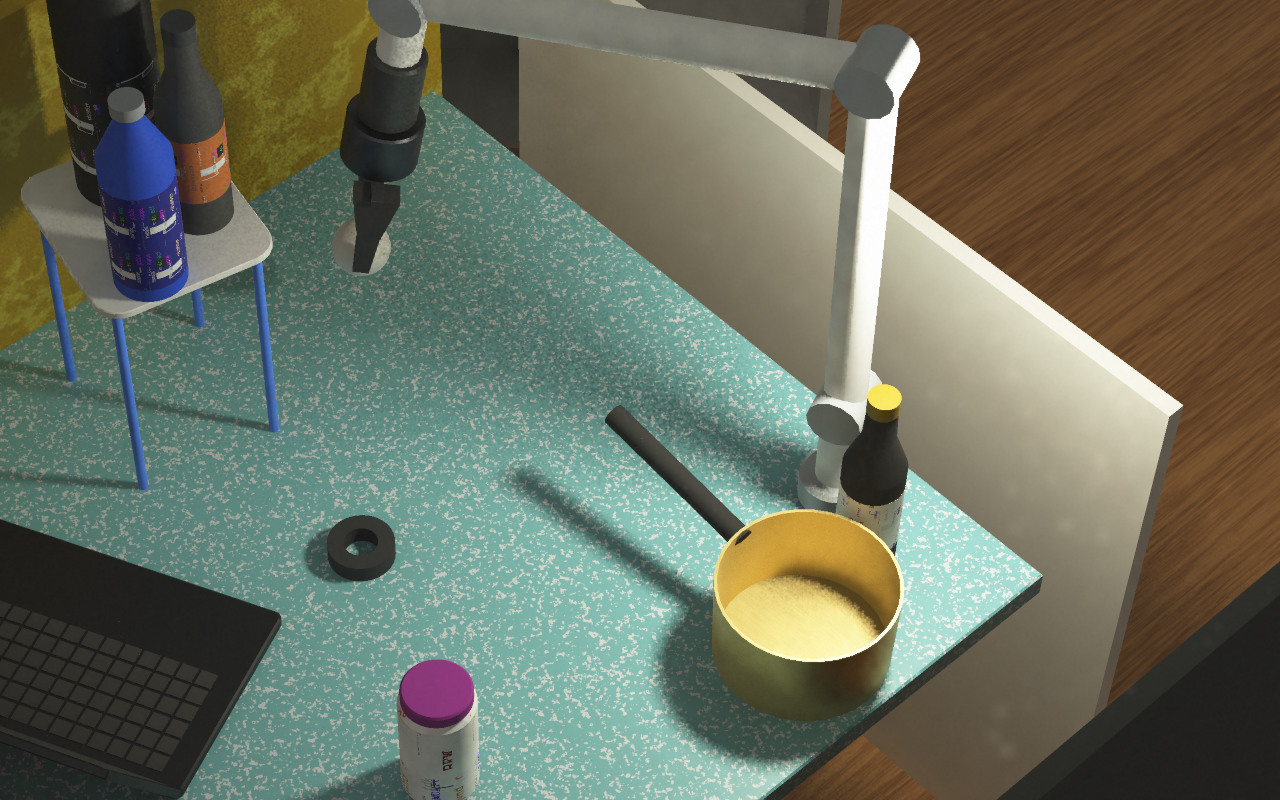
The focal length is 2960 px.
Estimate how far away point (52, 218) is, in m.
2.68
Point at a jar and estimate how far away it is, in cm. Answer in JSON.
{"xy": [438, 731], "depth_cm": 249.7}
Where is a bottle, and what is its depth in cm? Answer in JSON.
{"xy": [193, 128], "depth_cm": 256.7}
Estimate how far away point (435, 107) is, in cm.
315.9
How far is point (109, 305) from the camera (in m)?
2.61
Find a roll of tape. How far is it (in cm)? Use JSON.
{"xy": [361, 563], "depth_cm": 273.6}
